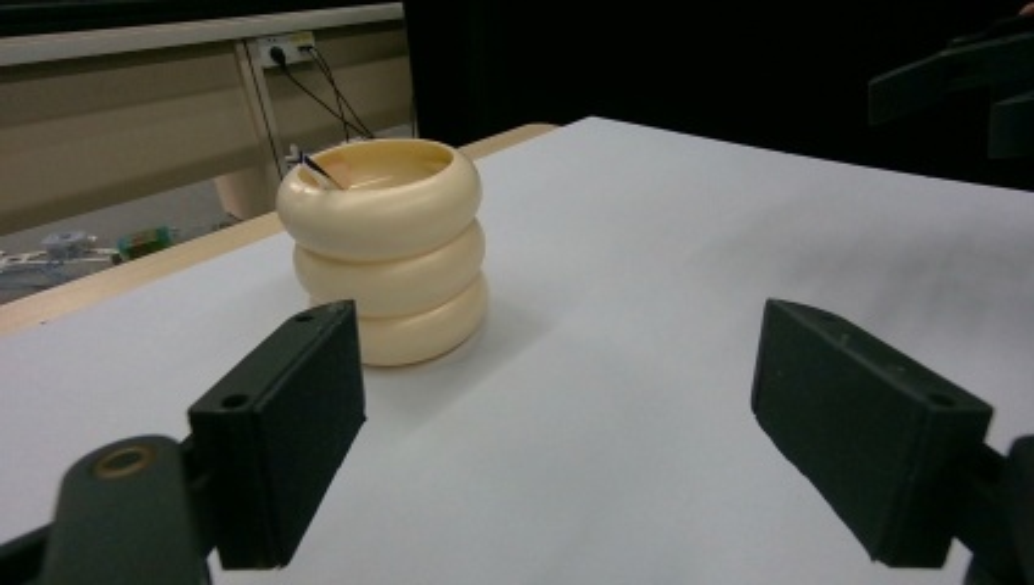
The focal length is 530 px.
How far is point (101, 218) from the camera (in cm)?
195.7
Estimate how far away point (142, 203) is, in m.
2.045
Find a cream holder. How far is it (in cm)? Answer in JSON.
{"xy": [386, 232], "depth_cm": 23.7}
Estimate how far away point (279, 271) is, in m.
0.376
